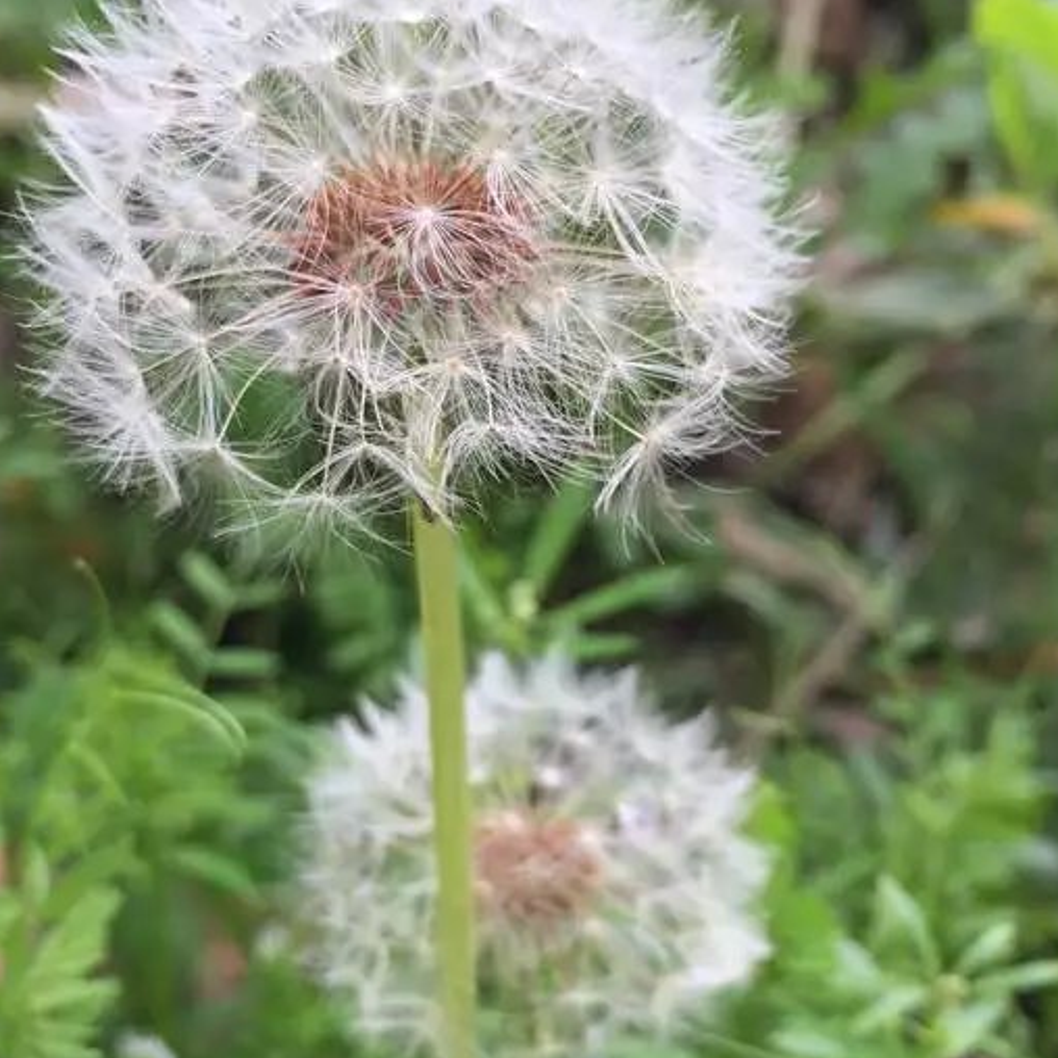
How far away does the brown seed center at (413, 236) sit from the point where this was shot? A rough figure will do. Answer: 222 millimetres
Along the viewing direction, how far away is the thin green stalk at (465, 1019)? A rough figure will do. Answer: 235 millimetres
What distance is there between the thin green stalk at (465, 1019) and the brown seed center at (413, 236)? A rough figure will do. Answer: 54 millimetres
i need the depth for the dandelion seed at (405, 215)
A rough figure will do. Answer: 224 millimetres
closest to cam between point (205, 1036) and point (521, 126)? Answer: Point (521, 126)
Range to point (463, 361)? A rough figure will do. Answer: 220 millimetres
